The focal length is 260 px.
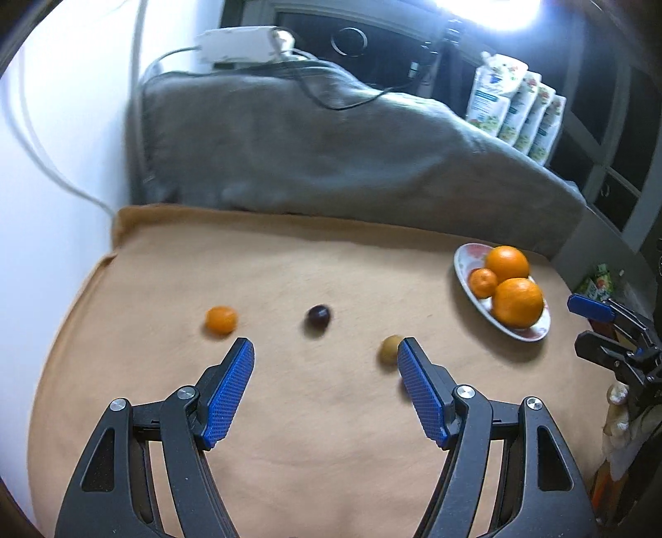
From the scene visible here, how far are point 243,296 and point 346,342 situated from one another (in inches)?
4.26

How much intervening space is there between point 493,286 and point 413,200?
0.493 feet

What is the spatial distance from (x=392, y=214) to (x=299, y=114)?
0.175 m

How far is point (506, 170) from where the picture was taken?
0.291 meters

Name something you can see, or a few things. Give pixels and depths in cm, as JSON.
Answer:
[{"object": "tan cloth", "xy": [314, 414], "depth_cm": 17.3}]

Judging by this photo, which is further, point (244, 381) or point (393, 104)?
point (393, 104)

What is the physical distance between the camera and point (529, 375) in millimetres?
216

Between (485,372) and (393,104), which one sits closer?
(485,372)

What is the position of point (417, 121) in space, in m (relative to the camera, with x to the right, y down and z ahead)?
(0.111, -0.186, 0.254)

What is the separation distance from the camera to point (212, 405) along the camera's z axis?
0.225ft

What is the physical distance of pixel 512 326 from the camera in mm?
239

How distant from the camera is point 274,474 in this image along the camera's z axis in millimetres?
133

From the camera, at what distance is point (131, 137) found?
0.718 feet

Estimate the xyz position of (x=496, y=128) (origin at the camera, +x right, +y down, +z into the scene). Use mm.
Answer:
(372, -320, 391)

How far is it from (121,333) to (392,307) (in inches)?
10.88

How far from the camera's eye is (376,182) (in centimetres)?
28.9

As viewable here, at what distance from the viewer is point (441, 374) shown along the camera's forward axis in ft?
0.277
